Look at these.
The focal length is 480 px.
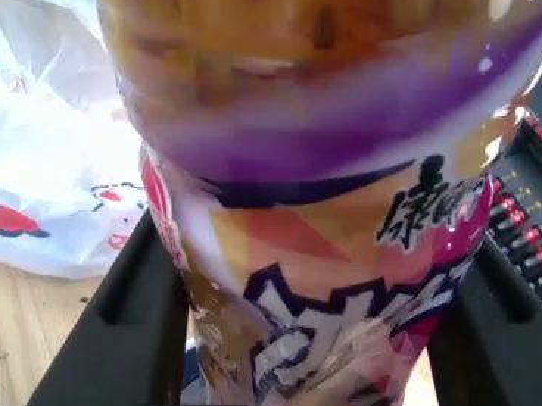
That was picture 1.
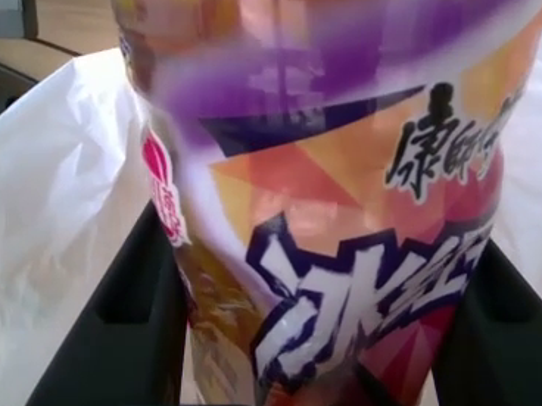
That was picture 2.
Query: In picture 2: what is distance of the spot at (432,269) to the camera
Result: The depth of the spot at (432,269) is 7.2 cm.
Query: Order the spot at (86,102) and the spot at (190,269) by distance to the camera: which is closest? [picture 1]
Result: Between the spot at (86,102) and the spot at (190,269), the one closer to the camera is the spot at (190,269).
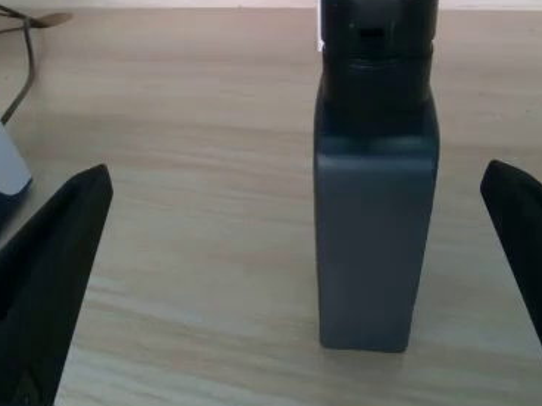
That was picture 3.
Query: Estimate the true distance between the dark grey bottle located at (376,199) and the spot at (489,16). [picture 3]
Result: The segment joining the dark grey bottle located at (376,199) and the spot at (489,16) has a length of 36.6 cm.
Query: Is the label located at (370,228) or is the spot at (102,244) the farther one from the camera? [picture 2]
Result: Of the label located at (370,228) and the spot at (102,244), the one farther from the camera is the spot at (102,244).
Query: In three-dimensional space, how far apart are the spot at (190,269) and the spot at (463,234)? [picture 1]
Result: A string stretched from the spot at (190,269) to the spot at (463,234) would measure 4.4 cm.
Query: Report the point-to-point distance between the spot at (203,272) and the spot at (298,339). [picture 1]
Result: The 3D distance between the spot at (203,272) and the spot at (298,339) comes to 1.9 cm.
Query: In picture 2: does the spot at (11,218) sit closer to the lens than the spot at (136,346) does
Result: No
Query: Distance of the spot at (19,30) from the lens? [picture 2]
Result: The distance between the camera and the spot at (19,30) comes out to 26.1 cm.
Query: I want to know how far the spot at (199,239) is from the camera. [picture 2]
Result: Along the camera's viewing axis, the spot at (199,239) is 7.3 cm out.
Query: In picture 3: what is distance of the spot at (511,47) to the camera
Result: Looking through the camera, the spot at (511,47) is about 37.8 cm away.
